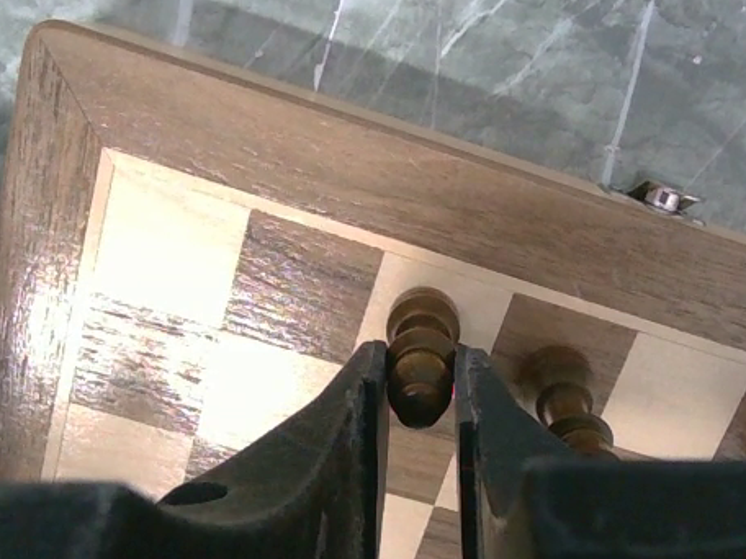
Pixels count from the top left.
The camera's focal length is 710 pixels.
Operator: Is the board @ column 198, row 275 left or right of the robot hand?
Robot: Left, as far as I can tell.
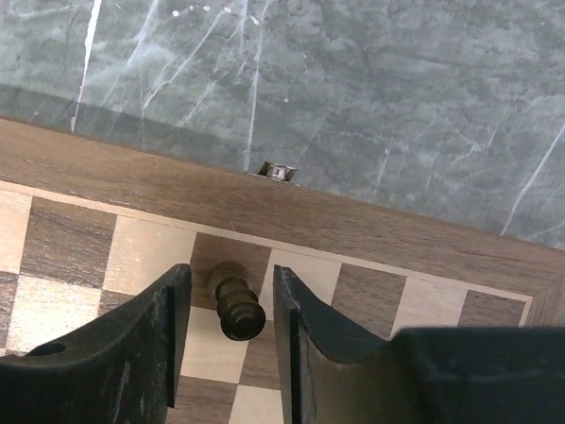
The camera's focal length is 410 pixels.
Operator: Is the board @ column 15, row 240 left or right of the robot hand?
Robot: Left, as far as I can tell.
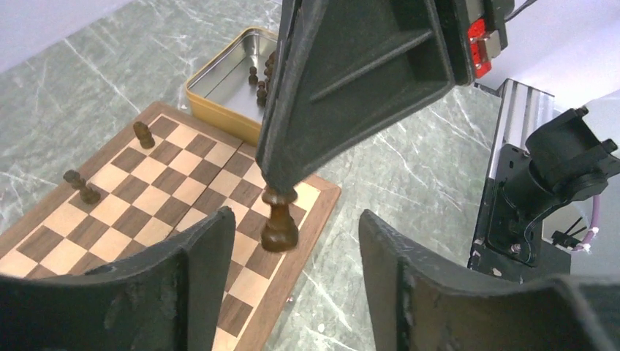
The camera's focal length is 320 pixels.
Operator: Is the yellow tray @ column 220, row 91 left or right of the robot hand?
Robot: Left, as far as I can tell.
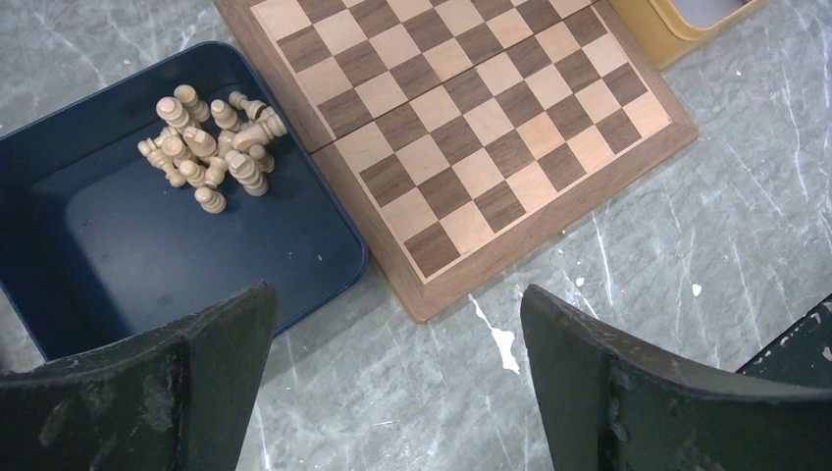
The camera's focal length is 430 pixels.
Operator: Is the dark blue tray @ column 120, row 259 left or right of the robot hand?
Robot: Left, as far as I can tell.
